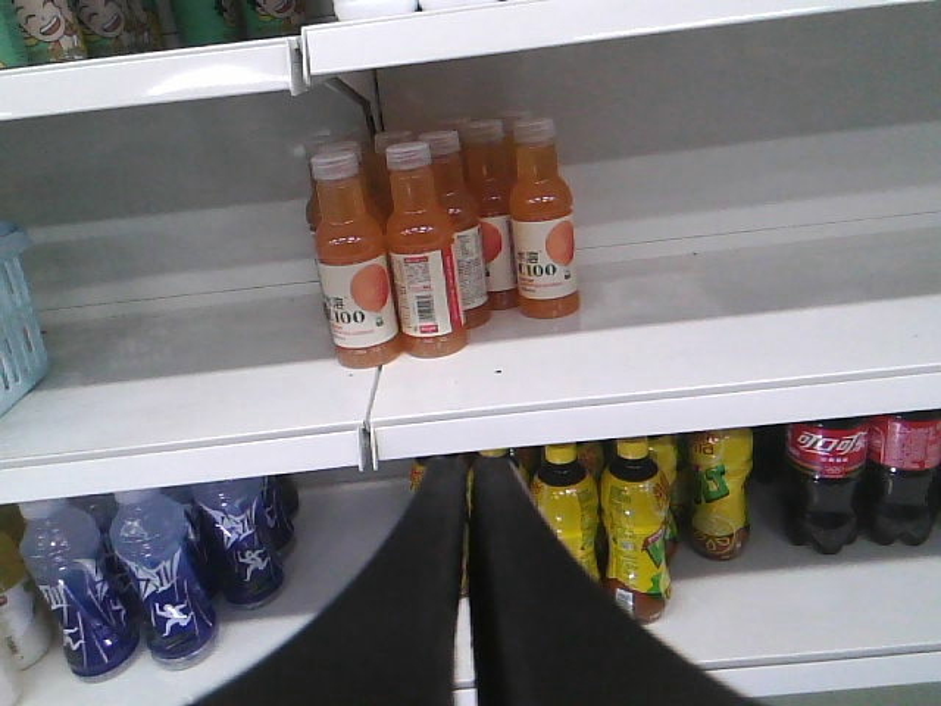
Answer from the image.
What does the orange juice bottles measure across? About 0.058 m across.
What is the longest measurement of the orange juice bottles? Roughly 0.199 m at its longest.
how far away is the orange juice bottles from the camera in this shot Looks like 0.656 m.
